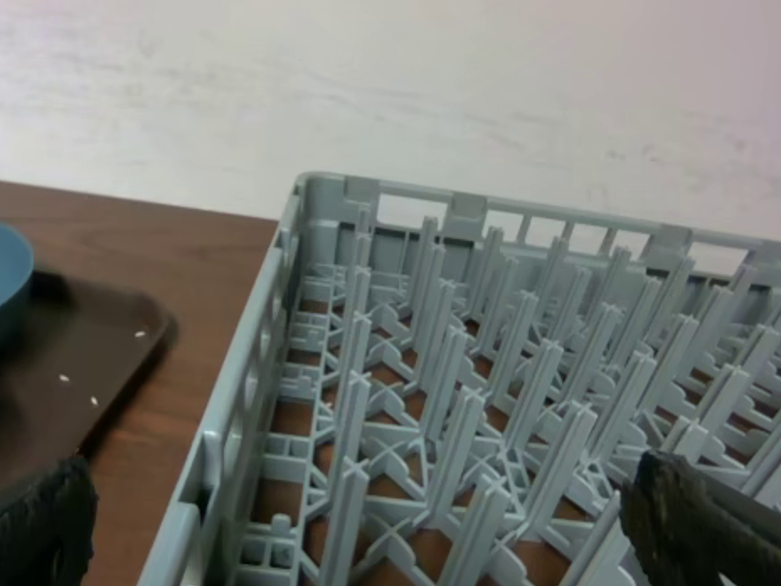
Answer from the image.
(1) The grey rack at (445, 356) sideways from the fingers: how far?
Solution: Right: 5 centimeters
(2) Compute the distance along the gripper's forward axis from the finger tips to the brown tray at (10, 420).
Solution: 18 centimeters
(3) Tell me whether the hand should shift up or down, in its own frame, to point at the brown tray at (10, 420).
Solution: Down
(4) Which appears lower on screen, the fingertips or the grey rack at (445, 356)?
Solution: The fingertips
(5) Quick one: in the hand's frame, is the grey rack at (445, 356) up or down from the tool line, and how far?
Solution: Down: 8 centimeters
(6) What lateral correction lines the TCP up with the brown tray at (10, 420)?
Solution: Left: 20 centimeters
